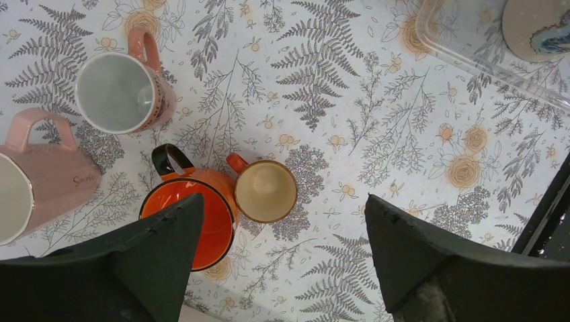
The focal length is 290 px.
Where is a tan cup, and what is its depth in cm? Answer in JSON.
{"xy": [265, 191], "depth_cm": 29.3}
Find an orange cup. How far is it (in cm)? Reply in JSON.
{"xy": [214, 215], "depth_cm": 28.3}
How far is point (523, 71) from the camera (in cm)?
33.7
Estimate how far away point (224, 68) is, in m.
0.328
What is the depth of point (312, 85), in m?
0.333
